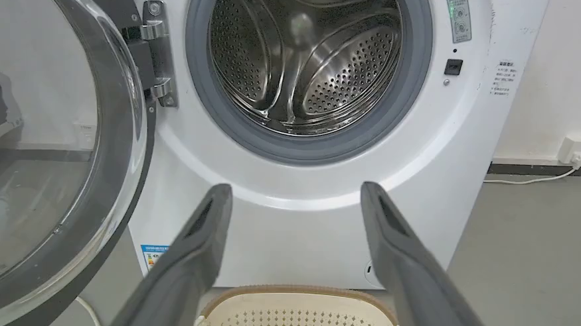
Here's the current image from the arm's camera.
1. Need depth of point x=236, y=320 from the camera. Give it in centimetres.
about 51.7 centimetres
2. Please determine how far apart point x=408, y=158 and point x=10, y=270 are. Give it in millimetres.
about 507 millimetres
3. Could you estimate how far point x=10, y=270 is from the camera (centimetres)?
about 28.6 centimetres
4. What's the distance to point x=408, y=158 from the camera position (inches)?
about 20.4 inches
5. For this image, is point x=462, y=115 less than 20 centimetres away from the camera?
no
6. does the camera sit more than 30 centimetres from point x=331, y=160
yes
